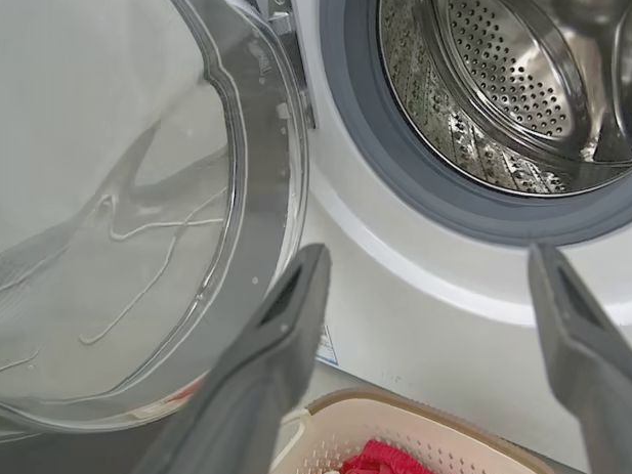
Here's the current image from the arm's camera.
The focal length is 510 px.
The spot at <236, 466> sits 73 millimetres from the camera.
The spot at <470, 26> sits 753 millimetres from the camera.
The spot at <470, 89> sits 807 millimetres from the camera.
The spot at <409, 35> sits 748 millimetres from the camera.
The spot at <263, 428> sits 81 millimetres from the camera.
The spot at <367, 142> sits 521 millimetres from the camera.
